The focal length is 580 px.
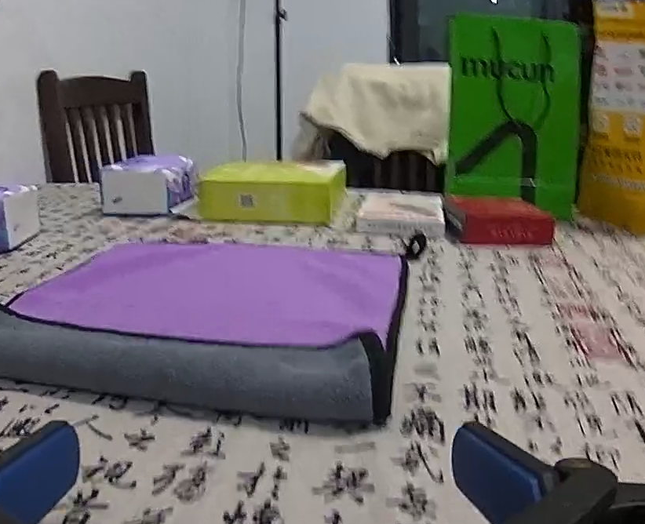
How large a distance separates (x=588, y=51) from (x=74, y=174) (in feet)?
3.401

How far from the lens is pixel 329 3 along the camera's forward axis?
207.0 centimetres

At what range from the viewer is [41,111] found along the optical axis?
1.105m

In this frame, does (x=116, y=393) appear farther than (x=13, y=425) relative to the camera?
Yes

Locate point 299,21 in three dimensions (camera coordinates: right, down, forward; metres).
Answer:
(-0.074, -0.917, 2.091)

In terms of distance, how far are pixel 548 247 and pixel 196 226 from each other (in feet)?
1.339

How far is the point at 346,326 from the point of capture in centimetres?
37.4

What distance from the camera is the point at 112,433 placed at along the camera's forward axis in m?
0.256

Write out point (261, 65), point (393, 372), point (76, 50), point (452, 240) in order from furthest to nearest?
point (261, 65) > point (76, 50) > point (452, 240) > point (393, 372)

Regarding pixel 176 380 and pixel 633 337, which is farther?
pixel 633 337

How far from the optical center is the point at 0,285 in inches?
18.07

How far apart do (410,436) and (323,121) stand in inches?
54.12

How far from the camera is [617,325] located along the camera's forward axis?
0.399 metres

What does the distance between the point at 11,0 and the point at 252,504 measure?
45.08 inches

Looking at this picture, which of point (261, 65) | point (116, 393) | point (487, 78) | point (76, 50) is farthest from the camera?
point (261, 65)

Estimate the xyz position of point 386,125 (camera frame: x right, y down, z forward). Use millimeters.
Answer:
(182, -380, 1598)

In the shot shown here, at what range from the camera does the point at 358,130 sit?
1.581 metres

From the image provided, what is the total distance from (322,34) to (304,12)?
0.114 metres

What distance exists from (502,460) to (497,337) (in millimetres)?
282

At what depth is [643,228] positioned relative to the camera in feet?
2.286

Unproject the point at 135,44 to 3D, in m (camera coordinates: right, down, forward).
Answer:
(-0.503, -0.606, 1.468)

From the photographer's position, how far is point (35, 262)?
53.0 cm

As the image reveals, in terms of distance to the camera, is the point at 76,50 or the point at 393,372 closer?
the point at 393,372
